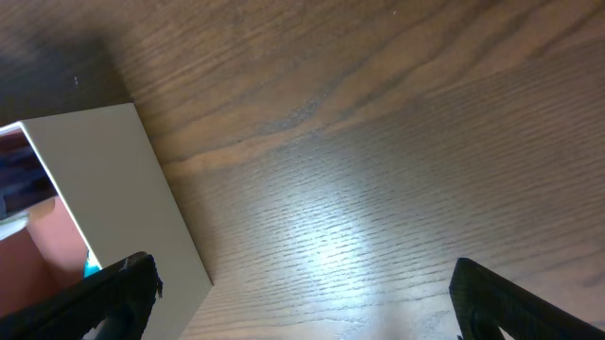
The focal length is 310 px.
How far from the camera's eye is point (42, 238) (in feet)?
1.066

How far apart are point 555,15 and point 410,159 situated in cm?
12.1

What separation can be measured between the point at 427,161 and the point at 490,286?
16.4 cm

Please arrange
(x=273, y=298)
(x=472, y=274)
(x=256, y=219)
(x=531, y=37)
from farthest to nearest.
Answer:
(x=273, y=298)
(x=256, y=219)
(x=531, y=37)
(x=472, y=274)

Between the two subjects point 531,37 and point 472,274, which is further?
point 531,37

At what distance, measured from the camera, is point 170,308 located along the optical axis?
242mm

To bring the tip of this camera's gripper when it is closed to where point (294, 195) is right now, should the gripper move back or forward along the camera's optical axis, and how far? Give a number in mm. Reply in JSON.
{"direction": "forward", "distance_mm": 161}

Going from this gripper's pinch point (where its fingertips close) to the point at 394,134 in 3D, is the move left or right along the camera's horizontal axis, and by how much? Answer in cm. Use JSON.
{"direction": "right", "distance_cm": 7.0}

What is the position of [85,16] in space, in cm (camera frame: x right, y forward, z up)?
(-17.0, 24.1, 12.1)

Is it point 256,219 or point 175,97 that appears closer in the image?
point 175,97

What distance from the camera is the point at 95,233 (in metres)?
0.197

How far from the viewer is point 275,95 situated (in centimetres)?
23.3

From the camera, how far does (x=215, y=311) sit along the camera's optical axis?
31.3 centimetres

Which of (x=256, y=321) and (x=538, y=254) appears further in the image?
(x=256, y=321)

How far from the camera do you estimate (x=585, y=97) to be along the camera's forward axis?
0.196m

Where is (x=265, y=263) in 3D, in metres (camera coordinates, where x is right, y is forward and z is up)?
(-0.032, 0.284, -0.088)

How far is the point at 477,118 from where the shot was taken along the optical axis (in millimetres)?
212

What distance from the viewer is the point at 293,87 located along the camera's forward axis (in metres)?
0.228

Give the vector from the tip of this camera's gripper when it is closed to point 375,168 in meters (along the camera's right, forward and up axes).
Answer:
(0.059, 0.141, 0.035)

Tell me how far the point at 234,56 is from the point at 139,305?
189 mm

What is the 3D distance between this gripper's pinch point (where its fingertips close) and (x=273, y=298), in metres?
0.221

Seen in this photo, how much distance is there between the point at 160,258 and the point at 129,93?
13.9 cm

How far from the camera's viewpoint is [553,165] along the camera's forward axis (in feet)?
0.695

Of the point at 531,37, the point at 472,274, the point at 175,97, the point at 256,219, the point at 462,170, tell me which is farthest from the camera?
the point at 256,219

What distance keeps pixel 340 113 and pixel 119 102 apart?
0.187 metres

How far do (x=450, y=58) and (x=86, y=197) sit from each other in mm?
256

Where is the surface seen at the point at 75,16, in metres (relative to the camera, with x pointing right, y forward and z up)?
(-0.179, 0.243, 0.122)
